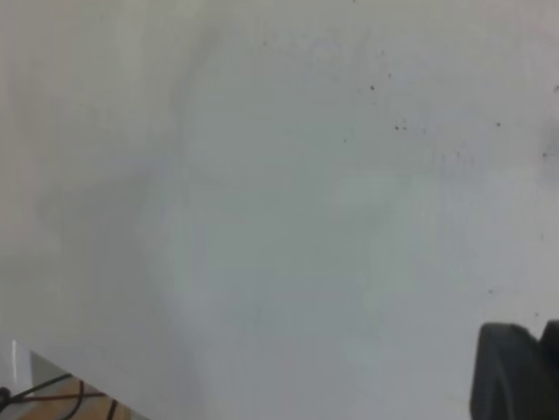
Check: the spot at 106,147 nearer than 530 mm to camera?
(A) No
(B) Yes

B

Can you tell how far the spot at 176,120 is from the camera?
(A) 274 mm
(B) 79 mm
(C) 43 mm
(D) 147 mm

A

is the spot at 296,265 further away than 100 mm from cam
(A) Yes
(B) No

A

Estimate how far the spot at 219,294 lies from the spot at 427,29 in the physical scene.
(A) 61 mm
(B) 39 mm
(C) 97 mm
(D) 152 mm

D

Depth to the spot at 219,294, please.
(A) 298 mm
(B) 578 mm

A

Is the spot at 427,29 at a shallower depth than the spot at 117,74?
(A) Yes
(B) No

A

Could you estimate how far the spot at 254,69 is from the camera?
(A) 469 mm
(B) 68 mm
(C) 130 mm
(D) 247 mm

D

